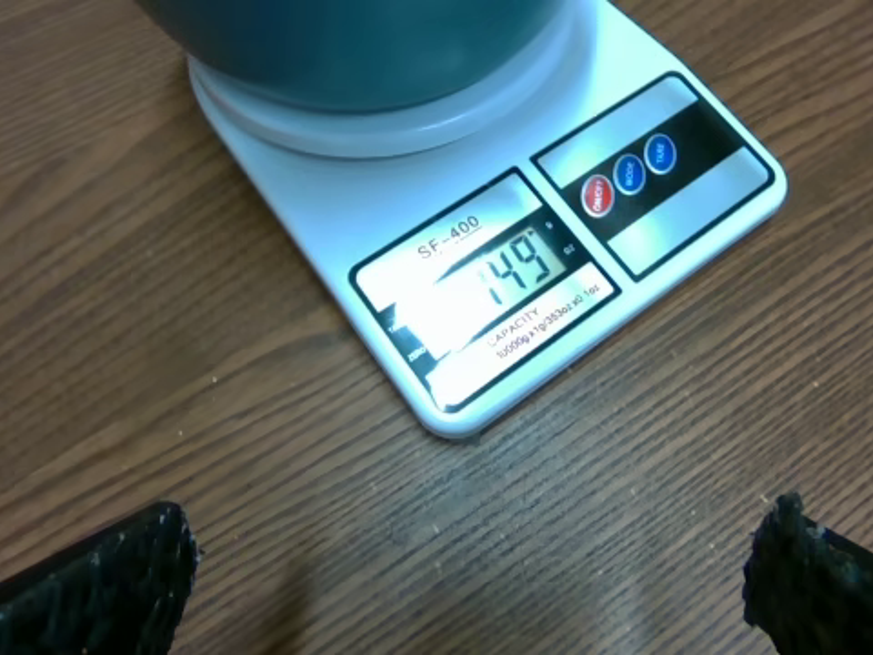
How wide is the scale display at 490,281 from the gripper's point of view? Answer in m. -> 0.067
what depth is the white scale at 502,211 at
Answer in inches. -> 7.6
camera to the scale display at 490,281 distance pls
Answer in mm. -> 185
